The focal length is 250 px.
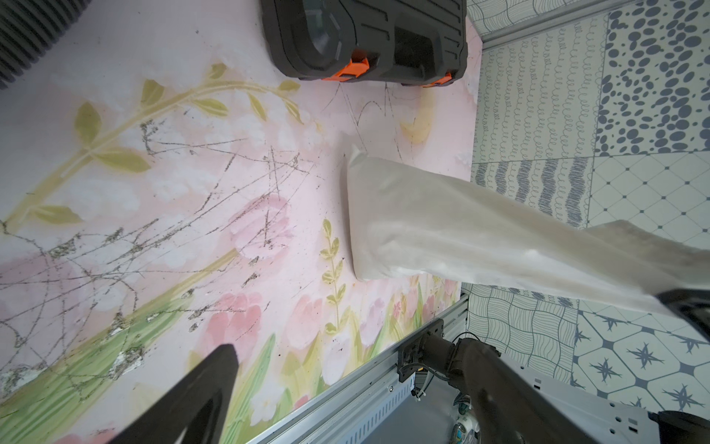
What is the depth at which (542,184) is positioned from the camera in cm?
67.8

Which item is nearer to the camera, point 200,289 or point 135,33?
point 135,33

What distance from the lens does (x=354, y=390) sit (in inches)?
16.05

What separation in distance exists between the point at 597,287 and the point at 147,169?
0.37 m

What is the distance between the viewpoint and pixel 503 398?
0.239ft

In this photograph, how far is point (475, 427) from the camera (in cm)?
76.7

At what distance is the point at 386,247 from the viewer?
0.31m

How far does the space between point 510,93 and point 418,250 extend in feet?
2.30

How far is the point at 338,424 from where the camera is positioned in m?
0.38

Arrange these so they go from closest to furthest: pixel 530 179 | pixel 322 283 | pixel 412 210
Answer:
pixel 412 210 < pixel 322 283 < pixel 530 179

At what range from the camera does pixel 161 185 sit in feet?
0.66

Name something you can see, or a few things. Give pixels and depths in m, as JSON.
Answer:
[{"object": "bag", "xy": [422, 230], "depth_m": 0.276}]

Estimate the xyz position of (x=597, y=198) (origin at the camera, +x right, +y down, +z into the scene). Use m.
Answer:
(0.598, -0.041, 0.603)

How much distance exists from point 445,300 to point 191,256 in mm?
626

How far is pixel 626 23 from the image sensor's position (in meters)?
0.57

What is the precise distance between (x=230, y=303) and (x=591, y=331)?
0.82 m

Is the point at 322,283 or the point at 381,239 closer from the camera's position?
the point at 381,239

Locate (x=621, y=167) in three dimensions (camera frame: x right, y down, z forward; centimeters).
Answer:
(62.9, -10.5, 57.5)
